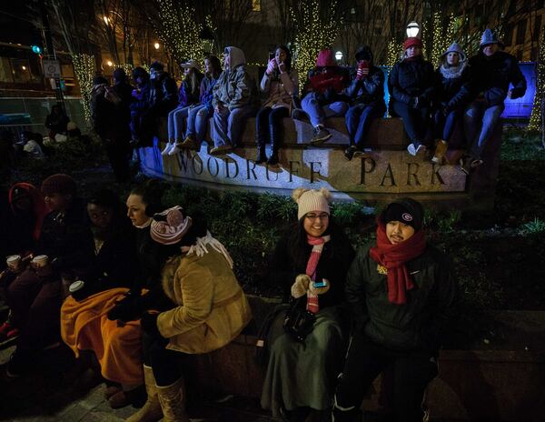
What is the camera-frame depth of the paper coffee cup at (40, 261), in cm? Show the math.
Edges: (31, 261), (49, 261)
Actual size parallel to the image plane ~ 15.9 cm
Apparent size = 49 - 31 = 18 px
Focal length ~ 370 px
Distance = focal length * actual size / apparent size = 370 * 15.9 / 18 = 326.8 cm
